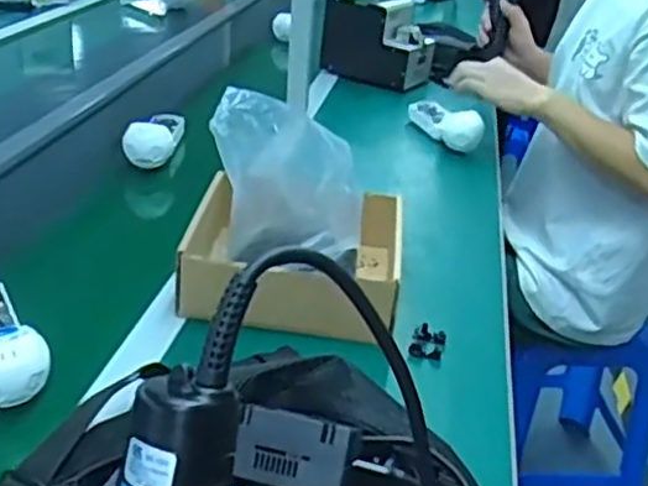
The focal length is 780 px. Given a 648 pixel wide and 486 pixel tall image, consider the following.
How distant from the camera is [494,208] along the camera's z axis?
1.03 m

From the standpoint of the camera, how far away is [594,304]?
1233 millimetres

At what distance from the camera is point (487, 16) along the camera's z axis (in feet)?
4.68

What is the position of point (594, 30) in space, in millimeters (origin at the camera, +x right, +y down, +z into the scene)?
(413, -325, 1201)

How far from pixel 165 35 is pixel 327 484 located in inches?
72.44

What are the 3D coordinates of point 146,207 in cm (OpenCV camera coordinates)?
(-24.3, -4.9, 107.1)

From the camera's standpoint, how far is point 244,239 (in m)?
0.78

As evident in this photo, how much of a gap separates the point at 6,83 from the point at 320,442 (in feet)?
5.58

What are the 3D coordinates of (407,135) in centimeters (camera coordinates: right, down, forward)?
(13.6, -17.5, 127.6)

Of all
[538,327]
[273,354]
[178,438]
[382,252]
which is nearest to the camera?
[178,438]

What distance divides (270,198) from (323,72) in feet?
2.61

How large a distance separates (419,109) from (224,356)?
1.05 m

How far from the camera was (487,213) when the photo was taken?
100.8cm

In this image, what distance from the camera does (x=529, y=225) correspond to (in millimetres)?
1312

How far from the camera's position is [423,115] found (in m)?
1.27

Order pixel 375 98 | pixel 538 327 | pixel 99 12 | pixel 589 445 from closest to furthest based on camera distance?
pixel 538 327 → pixel 375 98 → pixel 589 445 → pixel 99 12

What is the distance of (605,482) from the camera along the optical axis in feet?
4.86

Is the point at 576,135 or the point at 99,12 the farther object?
the point at 99,12

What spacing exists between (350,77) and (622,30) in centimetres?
52.7

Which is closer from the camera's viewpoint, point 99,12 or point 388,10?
point 388,10

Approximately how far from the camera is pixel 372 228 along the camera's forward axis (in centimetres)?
85.6

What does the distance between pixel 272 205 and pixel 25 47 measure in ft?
4.55

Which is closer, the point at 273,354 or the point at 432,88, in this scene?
the point at 273,354
